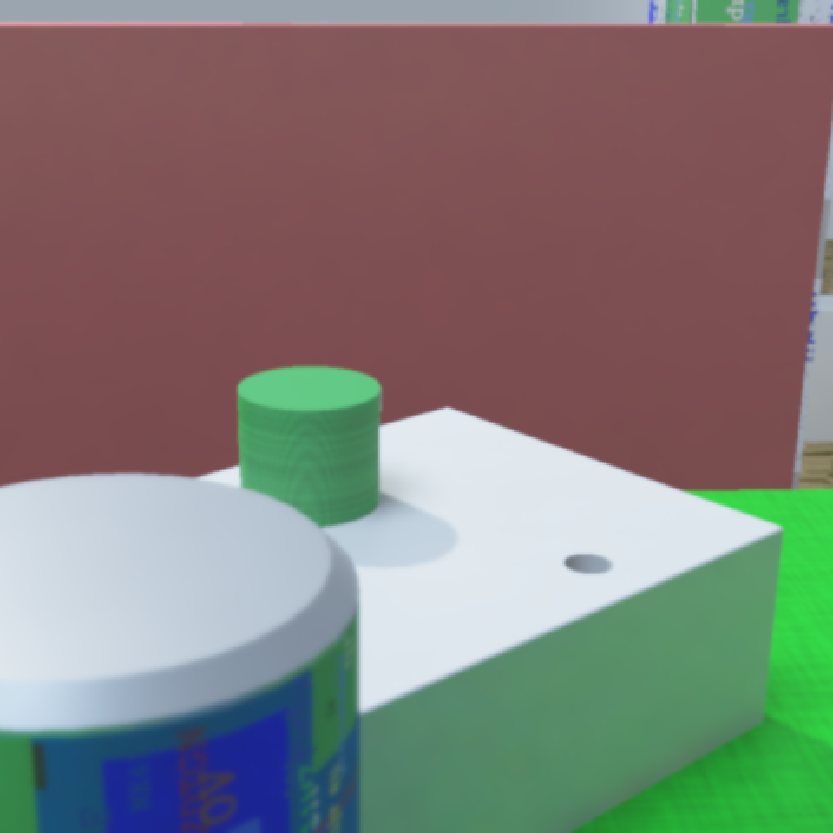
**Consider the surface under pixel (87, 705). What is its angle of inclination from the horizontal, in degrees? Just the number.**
45

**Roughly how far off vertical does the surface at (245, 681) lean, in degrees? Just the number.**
44

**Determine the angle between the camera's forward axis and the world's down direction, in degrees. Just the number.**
71

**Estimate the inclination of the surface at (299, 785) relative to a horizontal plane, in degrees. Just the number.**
90

